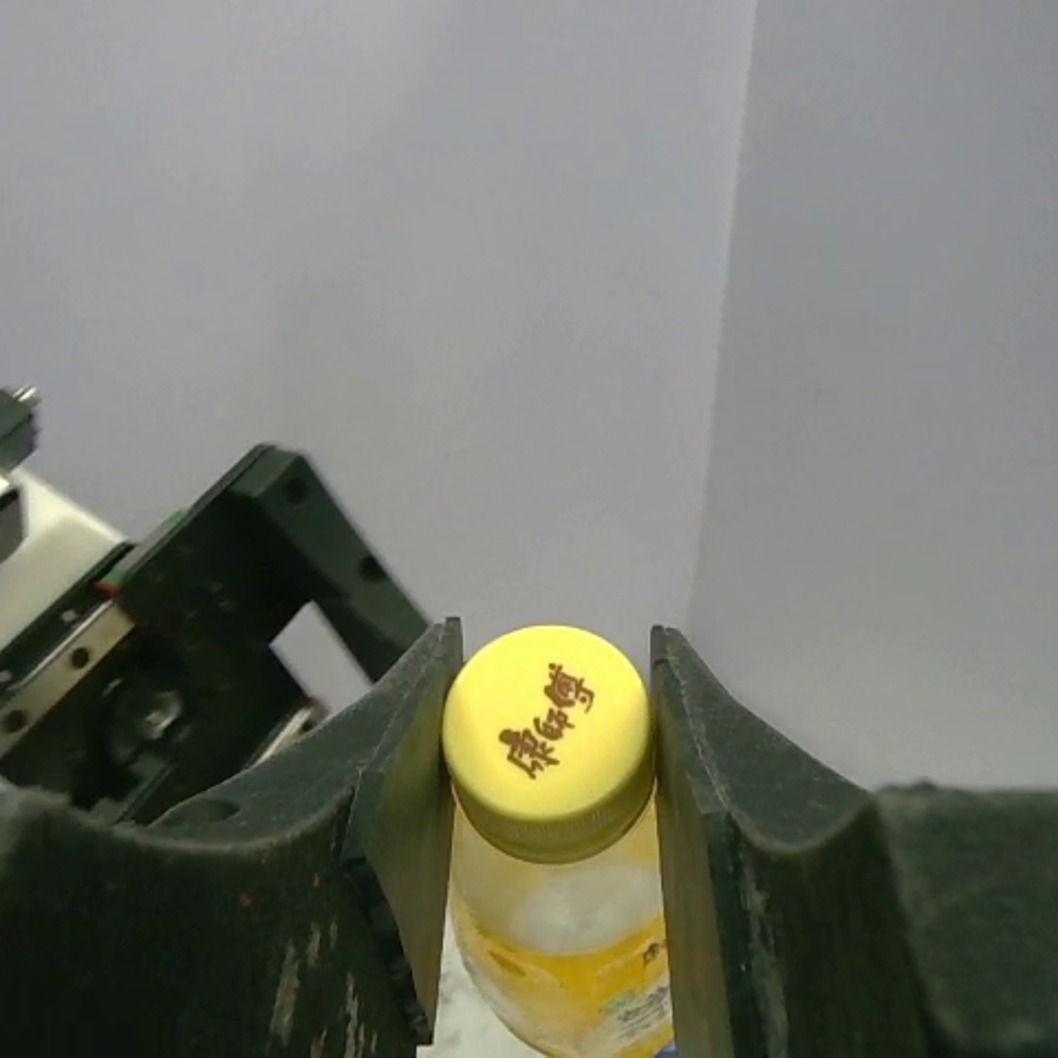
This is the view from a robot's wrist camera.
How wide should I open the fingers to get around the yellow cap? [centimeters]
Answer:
A gripper closing on the yellow cap needs an opening of about 2.8 centimeters.
